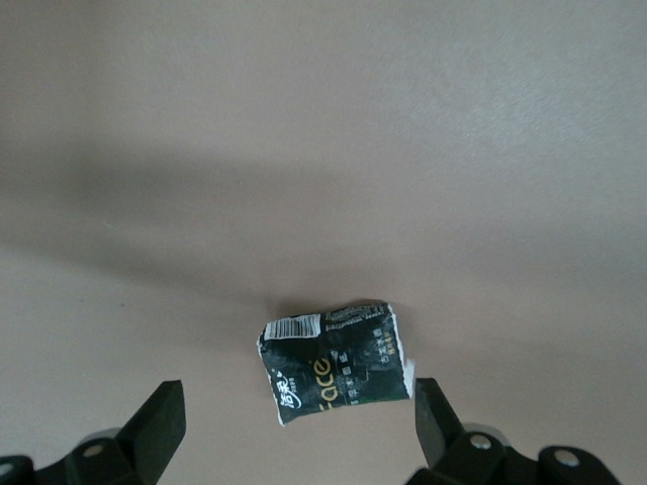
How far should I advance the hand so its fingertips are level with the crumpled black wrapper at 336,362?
29 millimeters.
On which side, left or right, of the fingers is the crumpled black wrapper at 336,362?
Right.
